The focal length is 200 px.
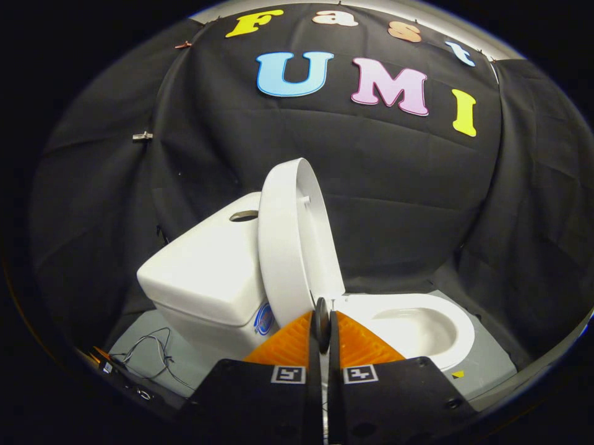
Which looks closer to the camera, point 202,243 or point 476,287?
point 202,243

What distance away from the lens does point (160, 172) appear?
30.17 inches

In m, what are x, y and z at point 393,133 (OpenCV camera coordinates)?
(0.381, -0.431, 0.696)

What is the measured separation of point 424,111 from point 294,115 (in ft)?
1.904

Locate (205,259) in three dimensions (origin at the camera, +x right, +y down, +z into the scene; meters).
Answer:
(-0.089, 0.039, 0.180)

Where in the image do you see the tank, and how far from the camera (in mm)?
[203, 272], 160 mm

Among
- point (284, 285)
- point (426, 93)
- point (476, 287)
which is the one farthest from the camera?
point (476, 287)

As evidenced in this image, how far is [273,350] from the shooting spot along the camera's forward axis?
0.087 metres

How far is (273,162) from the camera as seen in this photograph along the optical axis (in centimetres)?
77.0

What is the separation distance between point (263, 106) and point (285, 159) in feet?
0.901

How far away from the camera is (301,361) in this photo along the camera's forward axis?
0.251 ft

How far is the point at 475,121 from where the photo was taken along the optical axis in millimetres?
616

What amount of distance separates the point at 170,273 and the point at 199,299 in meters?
0.048

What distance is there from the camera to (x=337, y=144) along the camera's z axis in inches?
28.76

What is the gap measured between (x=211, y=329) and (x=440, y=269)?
1.437 m

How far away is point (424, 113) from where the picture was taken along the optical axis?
646 mm

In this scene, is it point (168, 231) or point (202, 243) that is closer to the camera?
point (202, 243)

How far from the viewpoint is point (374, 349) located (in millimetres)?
79
